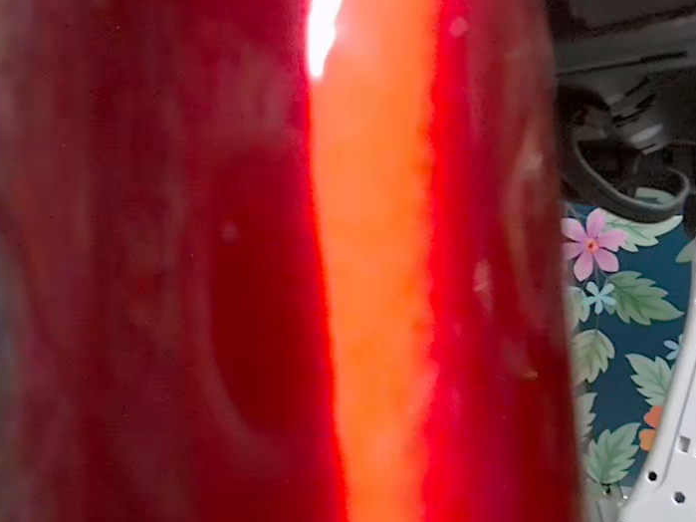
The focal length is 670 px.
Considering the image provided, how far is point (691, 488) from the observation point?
1.335 feet

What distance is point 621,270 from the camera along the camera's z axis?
2.355 feet

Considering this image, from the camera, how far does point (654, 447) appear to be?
42.4 cm

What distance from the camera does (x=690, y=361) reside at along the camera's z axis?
0.425 m
